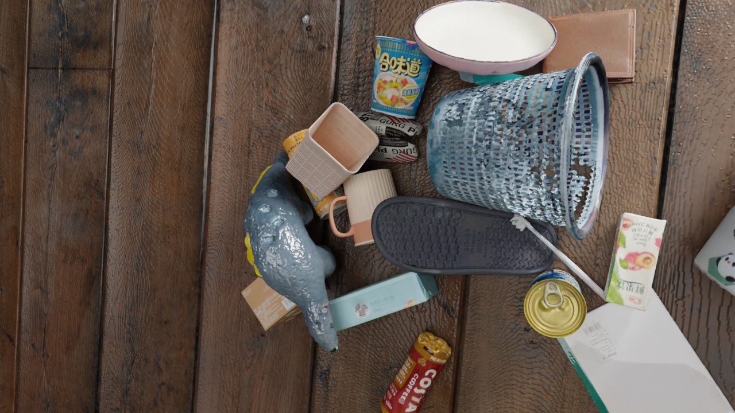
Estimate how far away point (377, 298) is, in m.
0.804
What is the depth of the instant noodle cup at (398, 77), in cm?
80.2
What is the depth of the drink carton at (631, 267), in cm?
70.5
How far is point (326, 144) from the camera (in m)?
0.747
